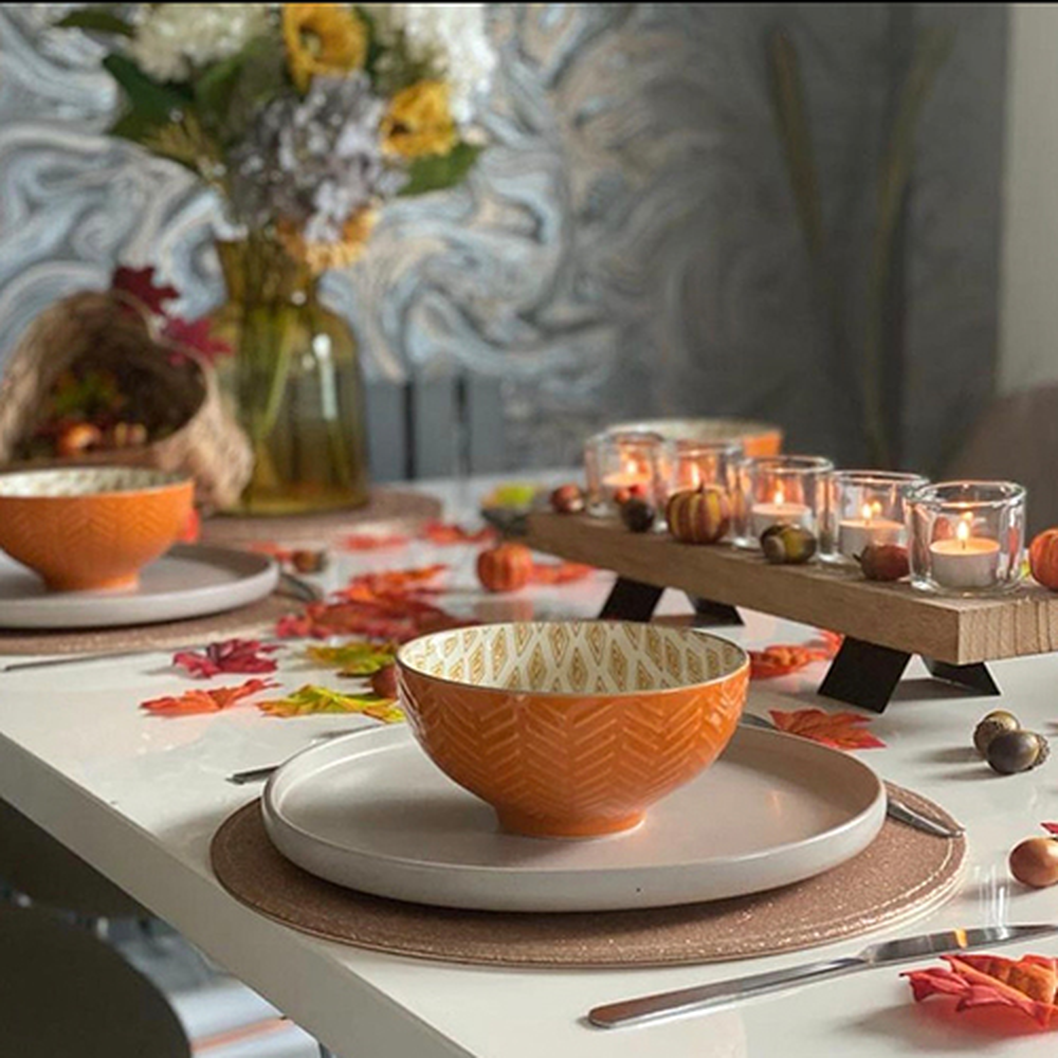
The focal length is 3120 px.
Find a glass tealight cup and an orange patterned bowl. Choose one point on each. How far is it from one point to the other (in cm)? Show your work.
Glass tealight cup: pixel (968, 536), depth ≈ 168.7 cm
Orange patterned bowl: pixel (572, 718), depth ≈ 136.5 cm
Difference in the image plane ≈ 23.2 cm
Depth difference = 168.7 − 136.5 = 32.2 cm
Distance = √(difference in the image plane² + depth difference²) = √(23.2² + 32.2²) = 39.7 cm
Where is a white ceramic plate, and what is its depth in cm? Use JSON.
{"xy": [650, 864], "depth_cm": 135.0}
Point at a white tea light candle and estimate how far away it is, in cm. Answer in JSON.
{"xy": [965, 561], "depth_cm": 168.0}
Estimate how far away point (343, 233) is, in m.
2.45
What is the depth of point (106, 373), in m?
2.58
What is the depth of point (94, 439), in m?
2.48
